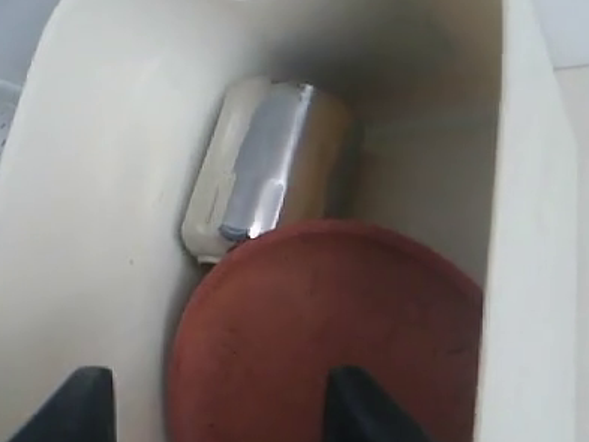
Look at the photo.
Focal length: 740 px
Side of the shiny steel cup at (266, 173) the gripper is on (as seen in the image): left
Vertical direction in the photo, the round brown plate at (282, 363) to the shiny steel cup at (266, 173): up.
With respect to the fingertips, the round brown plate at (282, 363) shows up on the right side of the frame.
